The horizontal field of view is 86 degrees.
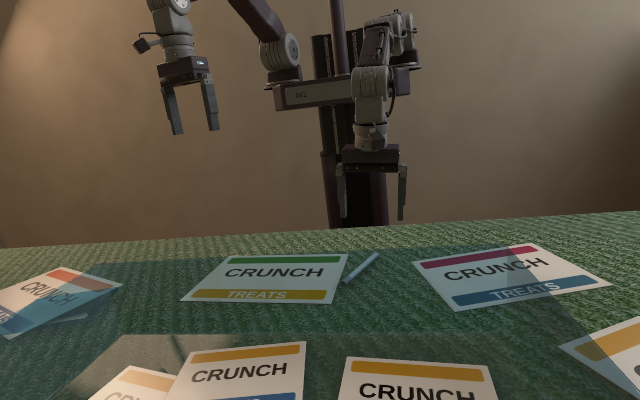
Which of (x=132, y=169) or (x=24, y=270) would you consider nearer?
(x=24, y=270)

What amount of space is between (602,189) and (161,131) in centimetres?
254.0

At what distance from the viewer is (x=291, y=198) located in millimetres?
2132

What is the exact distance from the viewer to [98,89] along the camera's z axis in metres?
2.14

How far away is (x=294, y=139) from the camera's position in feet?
6.67

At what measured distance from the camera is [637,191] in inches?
71.66

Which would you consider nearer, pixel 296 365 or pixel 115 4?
pixel 296 365

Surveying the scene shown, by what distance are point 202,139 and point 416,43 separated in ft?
4.40

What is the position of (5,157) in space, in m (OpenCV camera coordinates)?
(-2.166, -0.293, 2.379)

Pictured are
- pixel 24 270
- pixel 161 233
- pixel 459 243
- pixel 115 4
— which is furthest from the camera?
pixel 161 233

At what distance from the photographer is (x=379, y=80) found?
0.61 m

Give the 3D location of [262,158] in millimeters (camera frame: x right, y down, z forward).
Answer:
(-348, -252, 2093)

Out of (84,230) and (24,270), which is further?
(84,230)

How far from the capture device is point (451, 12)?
5.694ft

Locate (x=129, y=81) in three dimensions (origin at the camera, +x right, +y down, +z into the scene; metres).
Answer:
(-1.155, -0.719, 2.095)

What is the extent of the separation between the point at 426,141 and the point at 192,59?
1478 mm

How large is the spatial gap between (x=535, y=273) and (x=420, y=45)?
58.69 inches

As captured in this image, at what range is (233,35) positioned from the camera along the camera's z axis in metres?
1.93

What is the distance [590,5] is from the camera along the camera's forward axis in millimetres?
1639

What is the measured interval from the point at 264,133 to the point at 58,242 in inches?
69.83

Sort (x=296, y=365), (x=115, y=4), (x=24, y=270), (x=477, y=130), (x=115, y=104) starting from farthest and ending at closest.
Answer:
(x=115, y=104)
(x=115, y=4)
(x=477, y=130)
(x=24, y=270)
(x=296, y=365)

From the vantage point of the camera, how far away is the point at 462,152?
1.91 m

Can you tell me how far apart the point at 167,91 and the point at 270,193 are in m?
1.37
